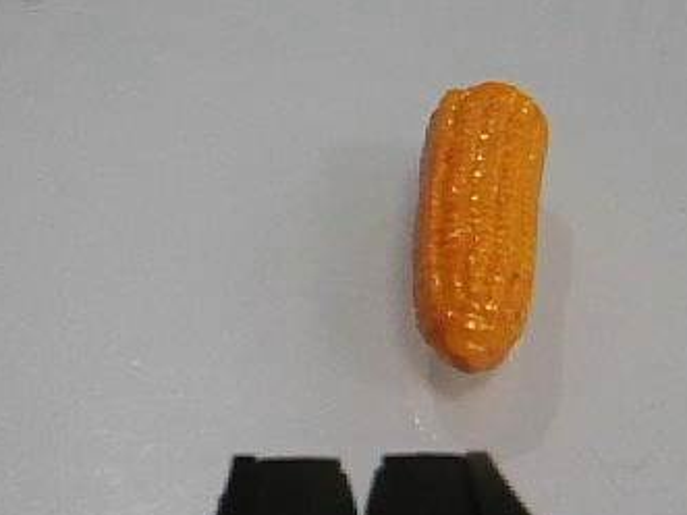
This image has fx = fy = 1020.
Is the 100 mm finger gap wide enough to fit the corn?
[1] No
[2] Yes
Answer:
2
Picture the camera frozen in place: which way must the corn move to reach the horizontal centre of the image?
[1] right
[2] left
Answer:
2
